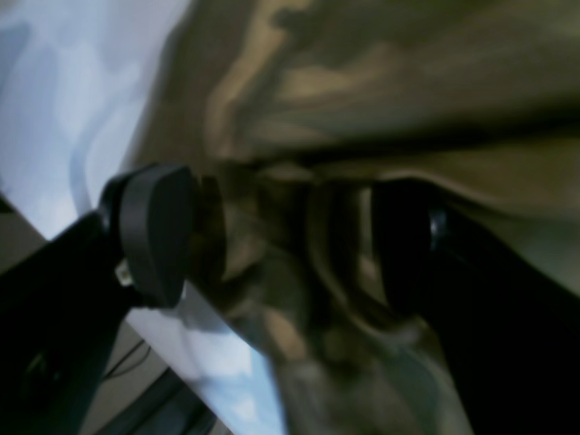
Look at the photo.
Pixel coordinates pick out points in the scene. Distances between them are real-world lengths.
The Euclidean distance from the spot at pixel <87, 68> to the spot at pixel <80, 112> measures 2.7 cm.
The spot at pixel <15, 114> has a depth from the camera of 21.9 cm.
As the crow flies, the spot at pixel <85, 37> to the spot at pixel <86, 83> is 2.6 cm.
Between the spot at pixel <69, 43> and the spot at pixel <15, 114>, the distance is 6.8 cm.
